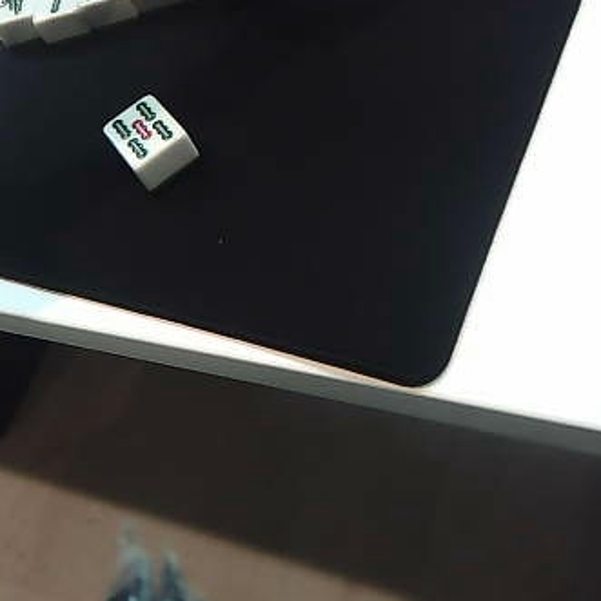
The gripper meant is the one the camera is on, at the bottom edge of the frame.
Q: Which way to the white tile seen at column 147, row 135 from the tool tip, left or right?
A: Left.
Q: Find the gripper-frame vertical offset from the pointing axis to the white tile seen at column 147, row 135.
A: Down: 8.4 centimeters.
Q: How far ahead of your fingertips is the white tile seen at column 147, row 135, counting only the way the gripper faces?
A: Approximately 32.4 centimeters.
